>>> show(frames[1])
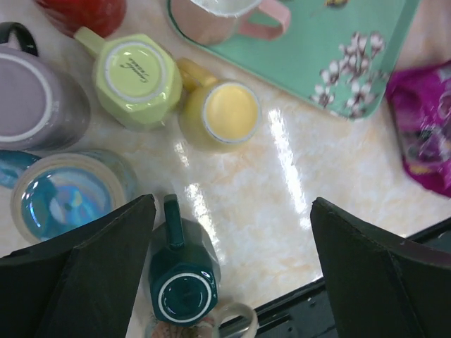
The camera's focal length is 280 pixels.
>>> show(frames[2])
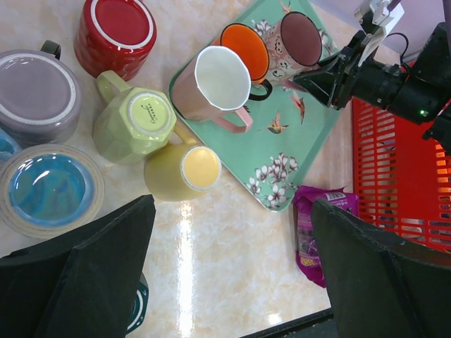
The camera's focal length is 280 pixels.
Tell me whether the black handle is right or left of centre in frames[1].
left

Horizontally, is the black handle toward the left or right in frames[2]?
left

